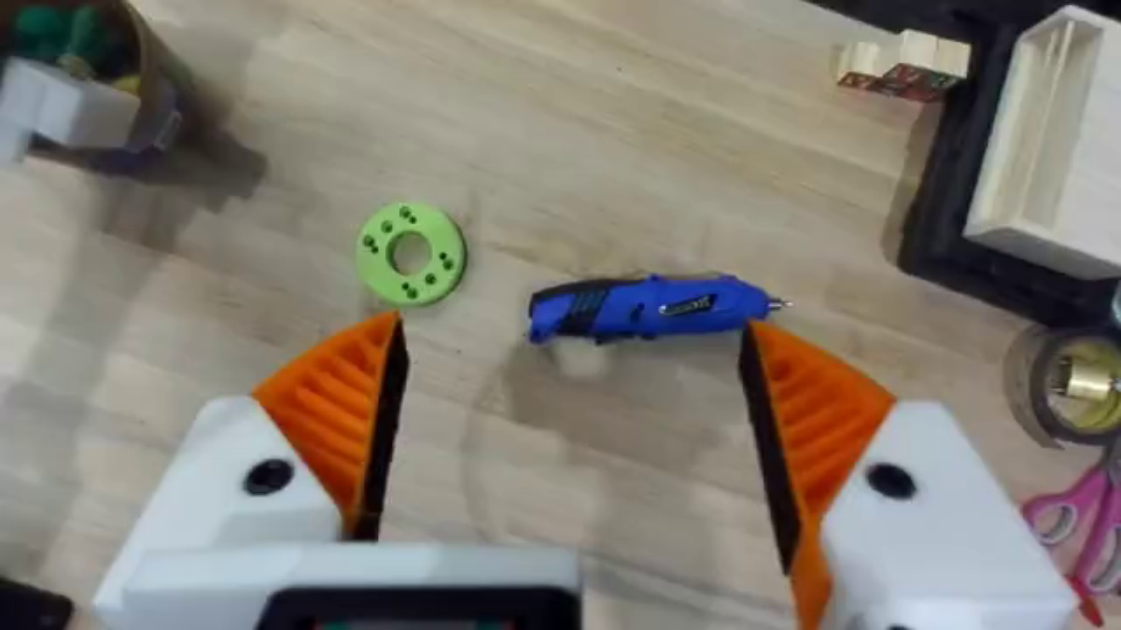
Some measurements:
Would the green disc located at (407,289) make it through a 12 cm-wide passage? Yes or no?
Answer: Yes
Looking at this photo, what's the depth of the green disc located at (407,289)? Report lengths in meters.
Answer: Approximately 0.543 m
